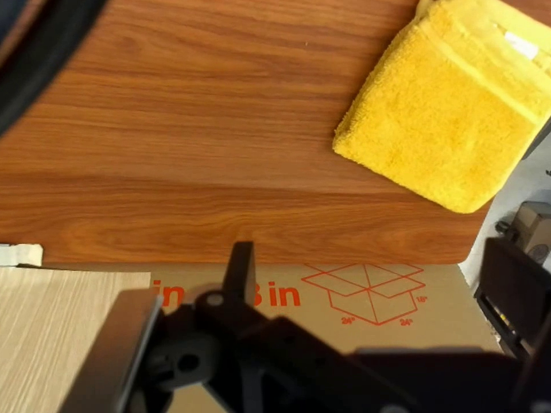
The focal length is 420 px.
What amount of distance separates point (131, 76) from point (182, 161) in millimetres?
89

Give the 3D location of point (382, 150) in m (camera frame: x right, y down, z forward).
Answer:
(0.107, -0.056, 0.413)

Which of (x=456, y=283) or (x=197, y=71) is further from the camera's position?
(x=456, y=283)

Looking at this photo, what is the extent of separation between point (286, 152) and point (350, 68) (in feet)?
0.333

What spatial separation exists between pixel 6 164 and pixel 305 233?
29.9cm

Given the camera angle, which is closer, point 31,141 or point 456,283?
point 31,141

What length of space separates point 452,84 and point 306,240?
8.83 inches

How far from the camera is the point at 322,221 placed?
0.474 metres

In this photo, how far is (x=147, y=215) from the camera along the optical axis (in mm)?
449

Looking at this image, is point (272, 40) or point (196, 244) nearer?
point (272, 40)

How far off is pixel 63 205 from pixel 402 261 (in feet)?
1.260

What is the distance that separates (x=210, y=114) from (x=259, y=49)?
74 mm

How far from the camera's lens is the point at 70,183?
42.0cm

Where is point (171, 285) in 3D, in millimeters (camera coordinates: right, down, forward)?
(-112, 86, 466)

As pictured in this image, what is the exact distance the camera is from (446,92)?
1.257 feet

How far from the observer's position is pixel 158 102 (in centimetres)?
38.6

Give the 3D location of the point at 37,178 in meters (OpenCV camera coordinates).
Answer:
(-0.225, -0.027, 0.413)

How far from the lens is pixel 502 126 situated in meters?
0.398

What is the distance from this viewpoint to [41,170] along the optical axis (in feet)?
1.342

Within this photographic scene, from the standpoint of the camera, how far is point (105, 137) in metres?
0.398

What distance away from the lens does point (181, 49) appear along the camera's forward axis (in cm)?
36.4
